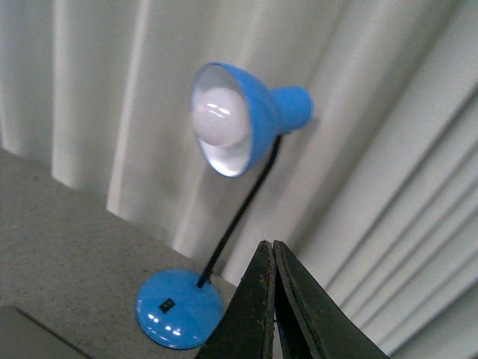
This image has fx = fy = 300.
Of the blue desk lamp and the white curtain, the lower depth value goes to the blue desk lamp.
